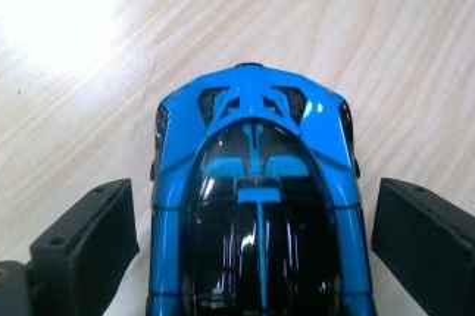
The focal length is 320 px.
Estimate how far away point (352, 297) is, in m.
0.07
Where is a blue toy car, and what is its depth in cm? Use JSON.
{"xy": [259, 285], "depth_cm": 6.9}
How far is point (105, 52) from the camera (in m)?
0.15
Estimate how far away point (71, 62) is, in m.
0.15
